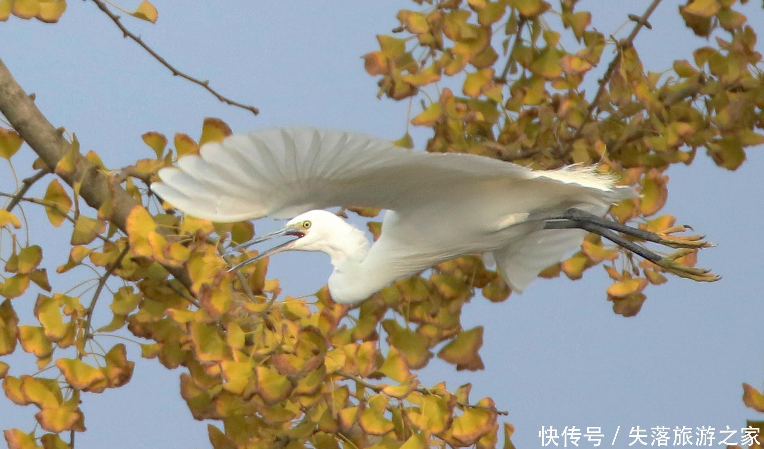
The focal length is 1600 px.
* **lens-to-egret in flight at pixel (411, 204) distance (m):** 1.9
* **the tree branch at pixel (418, 389) depth (m):** 1.7
* **the spot at pixel (695, 5) range from camera (m):** 1.9
